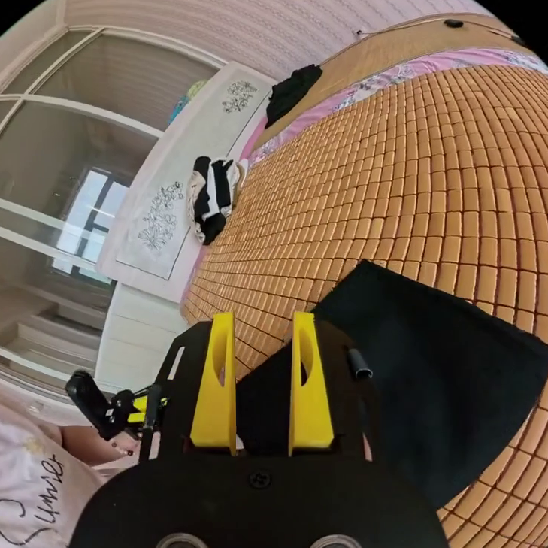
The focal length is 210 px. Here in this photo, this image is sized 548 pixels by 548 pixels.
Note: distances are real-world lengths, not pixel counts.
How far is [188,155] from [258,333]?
130.8cm

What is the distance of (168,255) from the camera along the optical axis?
3.974ft

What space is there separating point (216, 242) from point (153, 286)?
54.1 cm

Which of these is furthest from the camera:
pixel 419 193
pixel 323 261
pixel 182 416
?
pixel 323 261

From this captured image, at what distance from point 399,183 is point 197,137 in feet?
4.580

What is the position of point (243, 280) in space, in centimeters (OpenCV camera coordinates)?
(-8.5, 1.8, 59.7)

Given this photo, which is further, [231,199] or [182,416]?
[231,199]

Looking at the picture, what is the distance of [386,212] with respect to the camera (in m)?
0.321

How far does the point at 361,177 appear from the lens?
1.292ft

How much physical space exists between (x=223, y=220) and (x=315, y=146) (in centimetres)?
57.1

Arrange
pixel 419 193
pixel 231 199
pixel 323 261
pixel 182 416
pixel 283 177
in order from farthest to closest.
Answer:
pixel 231 199 > pixel 283 177 > pixel 323 261 > pixel 419 193 > pixel 182 416

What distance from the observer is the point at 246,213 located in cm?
83.6

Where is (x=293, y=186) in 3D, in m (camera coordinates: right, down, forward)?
(0.058, -0.255, 0.600)

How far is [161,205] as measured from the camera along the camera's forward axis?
117.5 centimetres

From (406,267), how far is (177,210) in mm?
1286

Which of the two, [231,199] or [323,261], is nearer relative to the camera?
[323,261]

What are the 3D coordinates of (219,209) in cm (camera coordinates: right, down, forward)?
(-25.3, -31.0, 96.9)

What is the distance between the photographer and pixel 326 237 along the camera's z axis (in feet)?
1.329

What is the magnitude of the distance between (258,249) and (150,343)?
123.2 cm

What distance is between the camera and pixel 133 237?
1121mm

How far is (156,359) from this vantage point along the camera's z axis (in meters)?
1.334

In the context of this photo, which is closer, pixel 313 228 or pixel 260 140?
pixel 313 228

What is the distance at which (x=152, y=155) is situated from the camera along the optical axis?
1.131 metres
